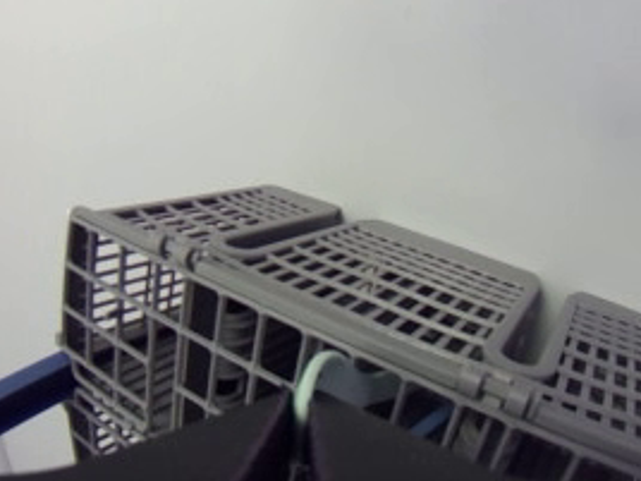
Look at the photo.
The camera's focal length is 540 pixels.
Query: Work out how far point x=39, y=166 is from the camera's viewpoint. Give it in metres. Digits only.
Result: 0.406
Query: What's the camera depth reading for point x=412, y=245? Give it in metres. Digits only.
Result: 0.220
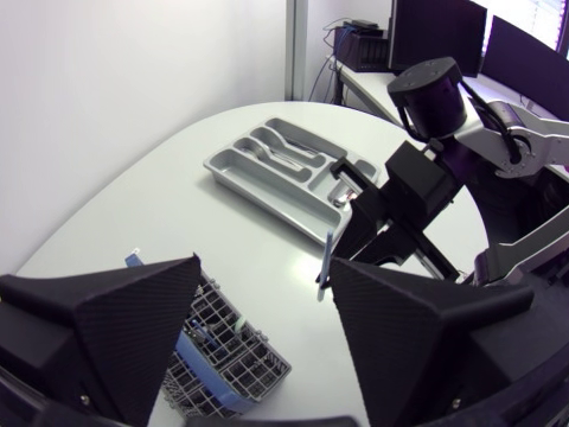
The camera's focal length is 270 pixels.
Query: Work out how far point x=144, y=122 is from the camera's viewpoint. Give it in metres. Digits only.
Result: 0.696
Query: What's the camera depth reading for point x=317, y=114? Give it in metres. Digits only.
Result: 0.888
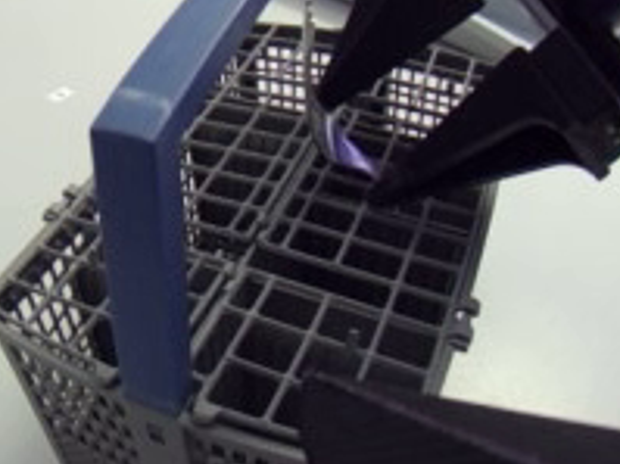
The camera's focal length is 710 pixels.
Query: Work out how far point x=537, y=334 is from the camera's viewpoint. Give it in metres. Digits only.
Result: 0.366
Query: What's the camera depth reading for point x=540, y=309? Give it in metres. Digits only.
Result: 0.378
